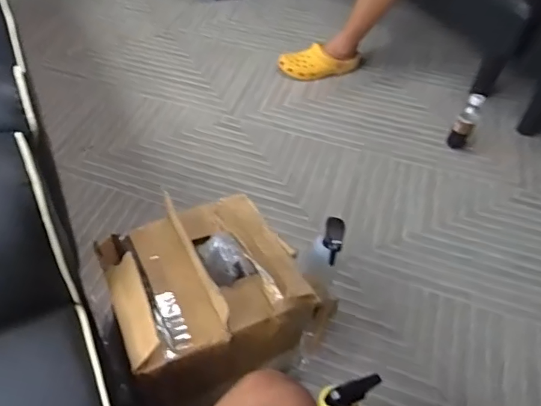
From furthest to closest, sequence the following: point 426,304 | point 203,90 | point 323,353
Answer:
point 203,90 → point 426,304 → point 323,353

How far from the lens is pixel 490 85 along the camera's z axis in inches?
73.30

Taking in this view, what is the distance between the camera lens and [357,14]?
1.72 metres

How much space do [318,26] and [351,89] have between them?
1.485ft

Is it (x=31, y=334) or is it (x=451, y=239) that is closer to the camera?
(x=31, y=334)

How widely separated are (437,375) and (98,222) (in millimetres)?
865

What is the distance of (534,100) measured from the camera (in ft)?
5.52

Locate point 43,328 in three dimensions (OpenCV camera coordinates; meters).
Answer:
(-0.313, 0.174, 0.608)

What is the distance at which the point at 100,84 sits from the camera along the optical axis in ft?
5.39

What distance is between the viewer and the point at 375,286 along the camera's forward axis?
120.6 cm

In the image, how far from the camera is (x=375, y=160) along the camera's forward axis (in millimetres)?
1511

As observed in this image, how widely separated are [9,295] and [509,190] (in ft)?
4.48

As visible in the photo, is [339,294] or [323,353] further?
[339,294]

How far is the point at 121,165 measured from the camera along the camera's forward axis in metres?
1.35

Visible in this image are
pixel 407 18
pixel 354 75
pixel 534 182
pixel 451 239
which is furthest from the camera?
pixel 407 18

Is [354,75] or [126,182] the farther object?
[354,75]

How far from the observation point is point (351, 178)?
1447mm

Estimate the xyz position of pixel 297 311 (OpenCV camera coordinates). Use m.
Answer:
(0.035, 0.165, 0.744)

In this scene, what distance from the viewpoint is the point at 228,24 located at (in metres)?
2.05

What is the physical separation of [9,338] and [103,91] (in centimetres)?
119.9

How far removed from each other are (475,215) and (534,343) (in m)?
0.44

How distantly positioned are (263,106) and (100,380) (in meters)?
1.24

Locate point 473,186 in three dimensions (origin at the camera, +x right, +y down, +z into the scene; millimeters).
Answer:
(577, -50, 1527)
